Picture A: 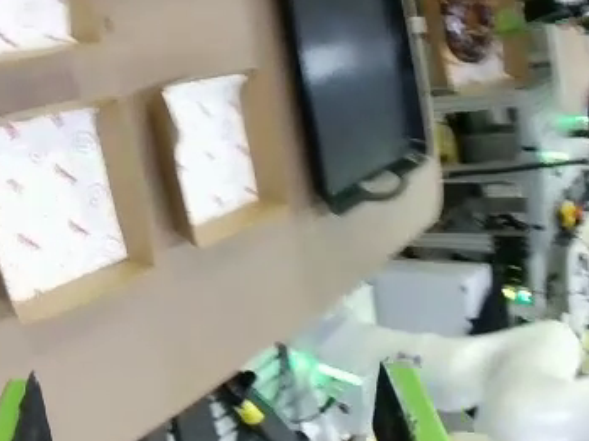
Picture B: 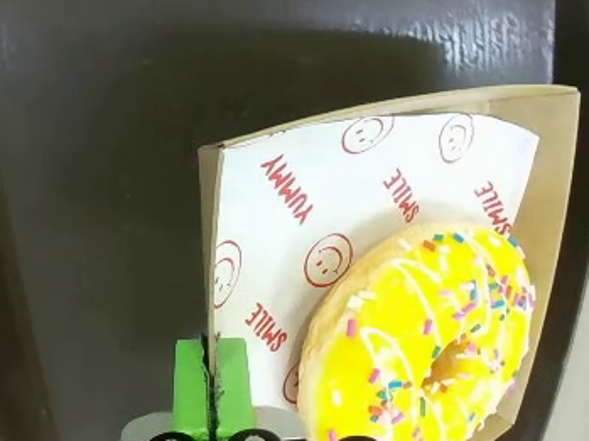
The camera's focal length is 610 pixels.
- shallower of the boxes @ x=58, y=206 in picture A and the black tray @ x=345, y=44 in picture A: The boxes
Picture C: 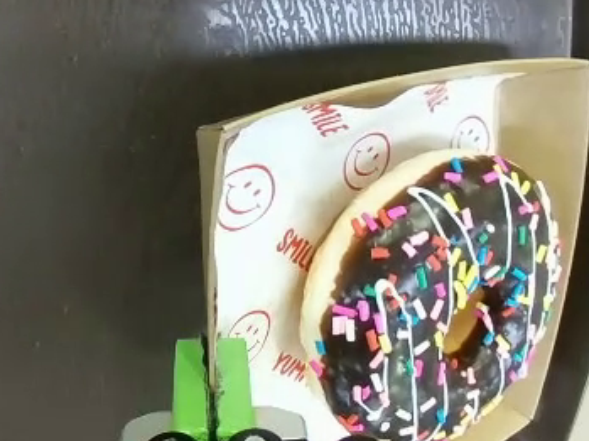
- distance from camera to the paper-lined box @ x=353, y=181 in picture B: 161 mm
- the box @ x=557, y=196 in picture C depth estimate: 193 mm
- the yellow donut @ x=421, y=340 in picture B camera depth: 171 mm
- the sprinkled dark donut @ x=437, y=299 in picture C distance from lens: 157 mm
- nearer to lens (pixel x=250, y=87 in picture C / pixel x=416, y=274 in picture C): Pixel x=416, y=274 in picture C
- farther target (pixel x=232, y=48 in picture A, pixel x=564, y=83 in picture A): Pixel x=564, y=83 in picture A
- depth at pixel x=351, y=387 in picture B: 164 mm
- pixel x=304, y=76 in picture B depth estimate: 241 mm
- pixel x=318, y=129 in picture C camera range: 150 mm
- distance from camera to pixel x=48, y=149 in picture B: 242 mm
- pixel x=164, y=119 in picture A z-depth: 506 mm
